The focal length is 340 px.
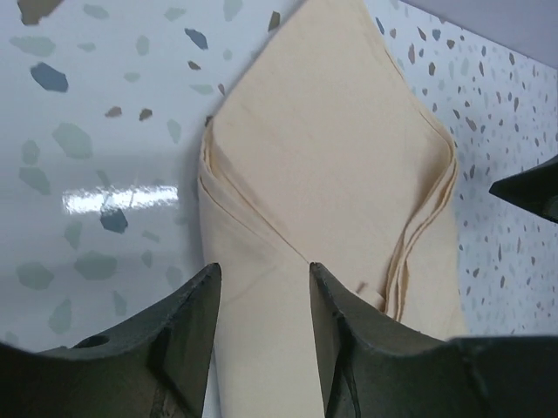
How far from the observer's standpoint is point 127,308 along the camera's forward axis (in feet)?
0.615

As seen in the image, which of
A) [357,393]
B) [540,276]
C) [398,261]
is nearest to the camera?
[357,393]

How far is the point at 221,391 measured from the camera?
22.3 centimetres

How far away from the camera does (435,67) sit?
0.378 m

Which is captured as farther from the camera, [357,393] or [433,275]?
[433,275]

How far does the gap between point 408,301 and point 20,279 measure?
12.60 inches

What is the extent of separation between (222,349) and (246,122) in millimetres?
150

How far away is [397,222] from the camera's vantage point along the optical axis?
32.8cm

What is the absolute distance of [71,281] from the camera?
0.560 ft

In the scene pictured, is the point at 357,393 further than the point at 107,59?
No

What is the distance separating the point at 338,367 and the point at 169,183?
153 mm

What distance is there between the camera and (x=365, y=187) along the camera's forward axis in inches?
11.72

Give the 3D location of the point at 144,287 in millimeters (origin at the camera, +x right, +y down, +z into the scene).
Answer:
(-80, 43, 192)

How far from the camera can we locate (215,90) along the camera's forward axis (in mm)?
217

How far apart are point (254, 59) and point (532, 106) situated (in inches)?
21.70

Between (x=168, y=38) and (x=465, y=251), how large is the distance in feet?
1.323

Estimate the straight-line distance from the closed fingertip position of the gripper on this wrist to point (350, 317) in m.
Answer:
0.066

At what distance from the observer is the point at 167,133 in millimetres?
199

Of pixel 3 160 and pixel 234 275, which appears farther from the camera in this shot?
pixel 234 275

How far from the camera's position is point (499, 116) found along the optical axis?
0.485 metres

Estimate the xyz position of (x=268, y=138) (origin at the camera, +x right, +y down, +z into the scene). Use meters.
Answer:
(-0.011, -0.050, 0.233)

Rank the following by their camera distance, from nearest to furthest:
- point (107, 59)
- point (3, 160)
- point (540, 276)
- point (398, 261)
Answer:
point (3, 160) → point (107, 59) → point (398, 261) → point (540, 276)

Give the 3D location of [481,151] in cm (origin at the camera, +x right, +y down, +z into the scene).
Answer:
(26.4, -8.2, 45.1)

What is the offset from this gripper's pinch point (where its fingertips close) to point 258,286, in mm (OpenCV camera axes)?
(-10, 27, 87)

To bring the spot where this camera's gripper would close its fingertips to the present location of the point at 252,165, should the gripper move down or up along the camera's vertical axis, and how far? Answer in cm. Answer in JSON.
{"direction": "up", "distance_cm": 5.5}

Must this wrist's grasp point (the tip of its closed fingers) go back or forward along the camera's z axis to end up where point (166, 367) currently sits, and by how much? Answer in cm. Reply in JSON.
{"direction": "back", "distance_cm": 7.3}

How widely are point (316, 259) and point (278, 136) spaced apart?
9.8cm
